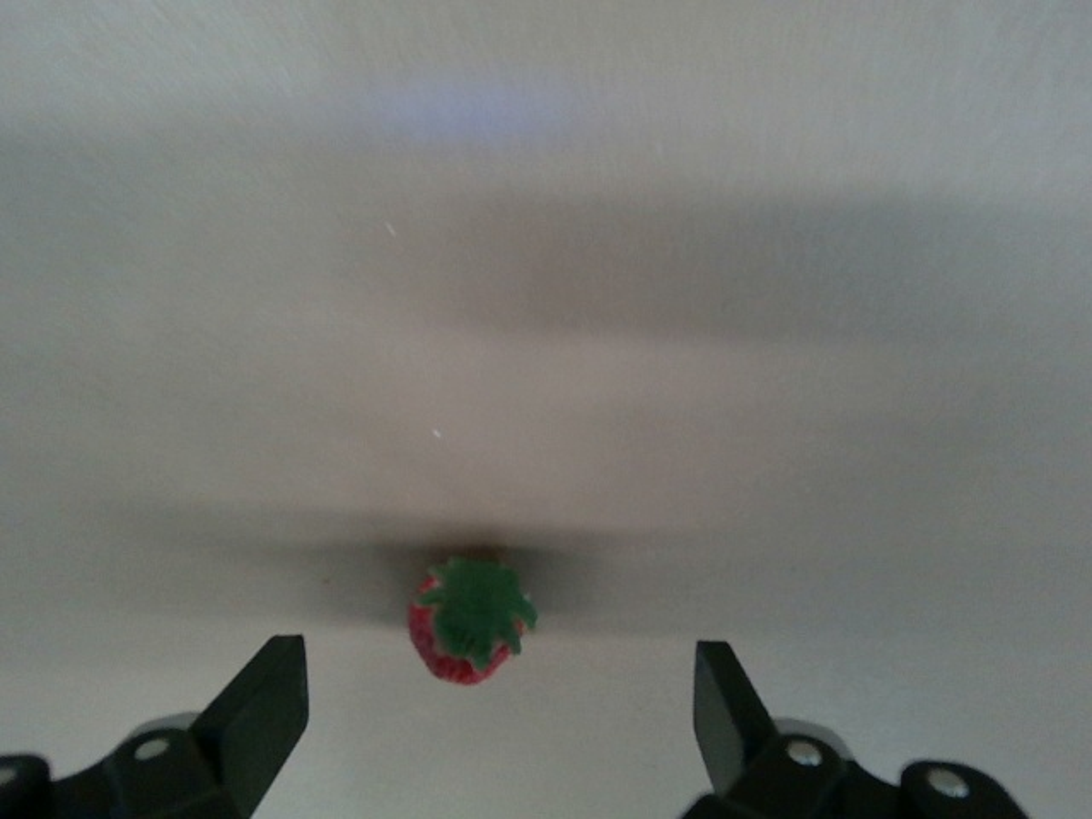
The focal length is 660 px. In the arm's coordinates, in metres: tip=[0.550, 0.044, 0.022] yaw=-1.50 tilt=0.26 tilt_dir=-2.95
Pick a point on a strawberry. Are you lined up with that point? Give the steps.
Strawberry: pixel (471, 613)
Going straight down, the gripper lands at: (507, 633)
Gap right in the picture ≈ -0.009 m
Gap up in the picture ≈ 0.005 m
Picture right, in the arm's axes = (cos(yaw), sin(yaw)) = (cos(-1.50), sin(-1.50)) = (0.071, -0.997)
Picture up, in the arm's axes = (-sin(yaw), cos(yaw)) = (0.997, 0.071)
Move = gap right × picture right + gap up × picture up = -0.009 × (0.071, -0.997) + 0.005 × (0.997, 0.071) = (0.004, 0.009) m
New position = tip + move = (0.550, 0.044) + (0.004, 0.009) = (0.554, 0.053) m
Distance to move = √(0.004² + 0.009²) = 0.010 m
Lined up (within 0.02 m)? 0.010 < 0.02, so yes
